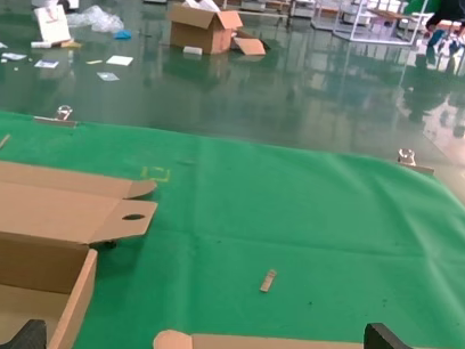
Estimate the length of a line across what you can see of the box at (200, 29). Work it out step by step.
True span ≈ 56.7 cm
Edges: (171, 26), (232, 33)
Span in pixels = √((232 - 171)² + (33 - 26)²) = 61 px
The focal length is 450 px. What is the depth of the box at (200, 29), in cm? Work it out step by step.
Distance from the camera = focal length × true span / span in pixels = 450 × 56.7 / 61 = 418.3 cm
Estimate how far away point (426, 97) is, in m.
3.618
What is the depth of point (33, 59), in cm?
352.9
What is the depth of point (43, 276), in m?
0.398
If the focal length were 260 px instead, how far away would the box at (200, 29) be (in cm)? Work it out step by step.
Distance from the camera = focal length × true span / span in pixels = 260 × 56.7 / 61 = 241.7 cm
